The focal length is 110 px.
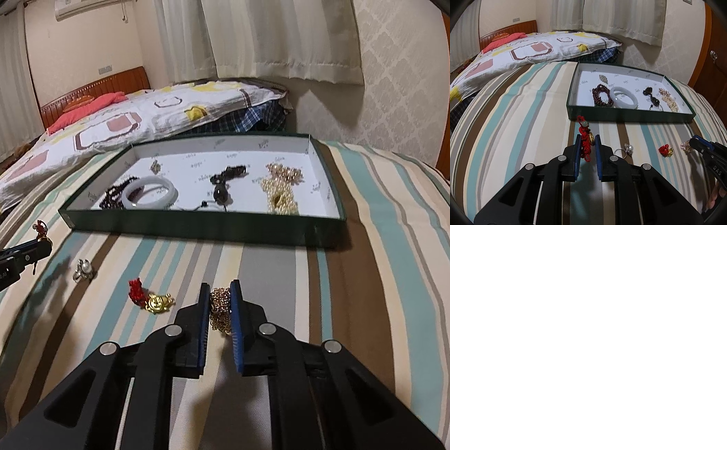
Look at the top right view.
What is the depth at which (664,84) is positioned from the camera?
0.32 m

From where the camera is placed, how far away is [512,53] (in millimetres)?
435

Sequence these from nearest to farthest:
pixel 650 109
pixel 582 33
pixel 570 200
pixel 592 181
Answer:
pixel 570 200 → pixel 592 181 → pixel 650 109 → pixel 582 33

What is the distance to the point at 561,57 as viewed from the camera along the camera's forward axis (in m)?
0.56

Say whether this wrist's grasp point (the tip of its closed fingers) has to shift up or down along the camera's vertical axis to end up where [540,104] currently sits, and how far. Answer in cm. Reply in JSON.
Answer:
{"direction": "up", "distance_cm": 4.9}

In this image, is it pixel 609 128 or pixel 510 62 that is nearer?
pixel 609 128

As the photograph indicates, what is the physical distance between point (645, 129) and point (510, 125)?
0.26 metres

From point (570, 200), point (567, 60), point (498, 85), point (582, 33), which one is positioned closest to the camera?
point (570, 200)

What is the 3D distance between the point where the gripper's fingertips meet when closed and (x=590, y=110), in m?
0.05

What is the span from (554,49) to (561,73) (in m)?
0.37

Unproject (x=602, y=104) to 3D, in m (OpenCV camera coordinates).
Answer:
(0.027, -0.013, 0.206)

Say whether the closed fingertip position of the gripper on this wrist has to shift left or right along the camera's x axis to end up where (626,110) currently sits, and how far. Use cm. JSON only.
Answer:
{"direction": "right", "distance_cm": 6.3}

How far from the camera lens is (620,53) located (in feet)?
3.01

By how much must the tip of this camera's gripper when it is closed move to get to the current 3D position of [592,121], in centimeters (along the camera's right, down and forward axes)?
(0.7, -1.7, 5.8)

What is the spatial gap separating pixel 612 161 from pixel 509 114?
21.7cm

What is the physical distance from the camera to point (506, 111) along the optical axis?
187 mm

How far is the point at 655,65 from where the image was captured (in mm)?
738

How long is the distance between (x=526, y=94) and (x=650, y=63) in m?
0.96

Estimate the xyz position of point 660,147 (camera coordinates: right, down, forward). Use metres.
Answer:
(0.127, 0.062, 0.148)

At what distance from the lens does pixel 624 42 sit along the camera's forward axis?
82.0cm

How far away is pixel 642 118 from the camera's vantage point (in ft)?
0.60

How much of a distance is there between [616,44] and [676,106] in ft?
2.75

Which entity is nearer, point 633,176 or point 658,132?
point 633,176

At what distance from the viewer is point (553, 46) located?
0.56 meters

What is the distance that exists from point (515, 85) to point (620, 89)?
11.61 inches

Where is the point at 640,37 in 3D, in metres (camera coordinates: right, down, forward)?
(0.425, -0.599, 0.631)

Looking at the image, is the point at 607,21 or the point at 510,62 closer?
the point at 510,62
